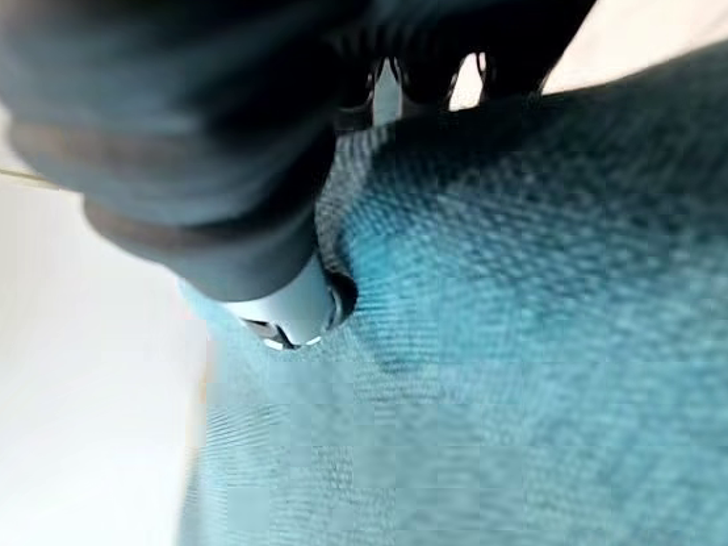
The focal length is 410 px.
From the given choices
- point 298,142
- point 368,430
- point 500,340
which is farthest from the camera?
point 368,430

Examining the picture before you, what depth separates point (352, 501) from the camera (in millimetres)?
114

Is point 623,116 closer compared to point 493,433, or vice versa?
point 623,116

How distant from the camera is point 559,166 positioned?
75 millimetres

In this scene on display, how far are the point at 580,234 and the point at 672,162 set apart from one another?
16mm

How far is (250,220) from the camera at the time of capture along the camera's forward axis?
2.63 inches

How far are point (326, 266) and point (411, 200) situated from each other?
3.0cm

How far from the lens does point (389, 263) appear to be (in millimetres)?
99

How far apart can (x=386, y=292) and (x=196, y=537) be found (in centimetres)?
15.9

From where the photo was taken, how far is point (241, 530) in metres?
0.15

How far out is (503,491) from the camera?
0.302 ft

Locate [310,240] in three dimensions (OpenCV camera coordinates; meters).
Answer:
(-0.011, -0.007, 0.085)

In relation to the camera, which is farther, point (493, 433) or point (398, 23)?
point (493, 433)

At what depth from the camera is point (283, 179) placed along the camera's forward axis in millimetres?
64

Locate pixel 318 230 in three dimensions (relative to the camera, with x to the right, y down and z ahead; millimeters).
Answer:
(-12, -11, 112)

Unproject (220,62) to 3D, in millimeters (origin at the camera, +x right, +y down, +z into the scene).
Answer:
(-17, -25, 49)

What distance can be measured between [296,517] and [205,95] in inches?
4.95

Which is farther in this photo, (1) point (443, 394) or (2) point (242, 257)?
(1) point (443, 394)

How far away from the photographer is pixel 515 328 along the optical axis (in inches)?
3.32

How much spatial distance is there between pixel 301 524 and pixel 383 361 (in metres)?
0.06

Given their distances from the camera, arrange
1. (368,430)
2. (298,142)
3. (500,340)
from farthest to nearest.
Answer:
1. (368,430)
2. (500,340)
3. (298,142)

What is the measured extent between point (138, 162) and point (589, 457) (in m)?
0.10

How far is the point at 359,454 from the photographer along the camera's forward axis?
4.44 inches
